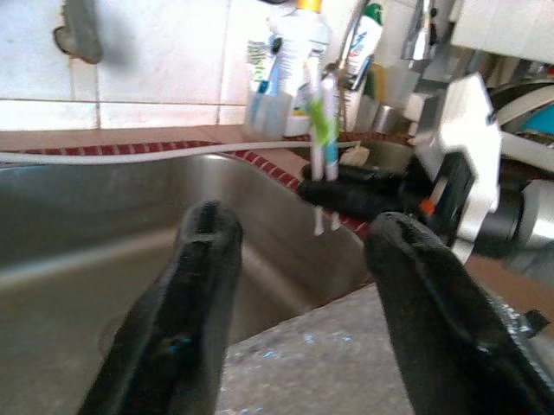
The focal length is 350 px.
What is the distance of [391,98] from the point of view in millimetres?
805

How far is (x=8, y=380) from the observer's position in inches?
12.80

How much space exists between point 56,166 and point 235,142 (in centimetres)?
24.3

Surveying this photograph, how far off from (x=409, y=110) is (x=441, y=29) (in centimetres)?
19.7

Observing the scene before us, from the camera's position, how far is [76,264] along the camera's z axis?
44.9 centimetres

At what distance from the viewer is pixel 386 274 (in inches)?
3.52

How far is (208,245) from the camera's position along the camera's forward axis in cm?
7.4

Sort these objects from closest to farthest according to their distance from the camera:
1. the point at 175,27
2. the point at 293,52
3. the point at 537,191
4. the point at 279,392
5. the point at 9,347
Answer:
the point at 279,392, the point at 537,191, the point at 9,347, the point at 175,27, the point at 293,52

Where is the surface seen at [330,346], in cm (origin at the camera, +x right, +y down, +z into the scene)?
(2.8, 8.0, 19.8)

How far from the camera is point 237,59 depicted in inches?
22.70

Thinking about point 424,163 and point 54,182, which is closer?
point 424,163

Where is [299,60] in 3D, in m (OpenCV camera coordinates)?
(0.030, -0.237, 0.567)

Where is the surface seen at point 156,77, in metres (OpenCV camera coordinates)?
(-0.179, -0.186, 0.504)

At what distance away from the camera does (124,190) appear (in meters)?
0.455

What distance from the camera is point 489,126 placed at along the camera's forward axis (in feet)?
0.550

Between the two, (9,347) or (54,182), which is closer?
(9,347)

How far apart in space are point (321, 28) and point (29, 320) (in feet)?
1.852

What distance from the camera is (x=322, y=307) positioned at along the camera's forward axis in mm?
225

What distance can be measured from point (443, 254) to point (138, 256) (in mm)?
486

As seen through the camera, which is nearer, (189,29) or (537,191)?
(537,191)

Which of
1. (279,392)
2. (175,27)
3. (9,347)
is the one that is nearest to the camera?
(279,392)

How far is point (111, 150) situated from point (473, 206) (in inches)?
16.12

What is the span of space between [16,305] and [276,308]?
0.302 metres
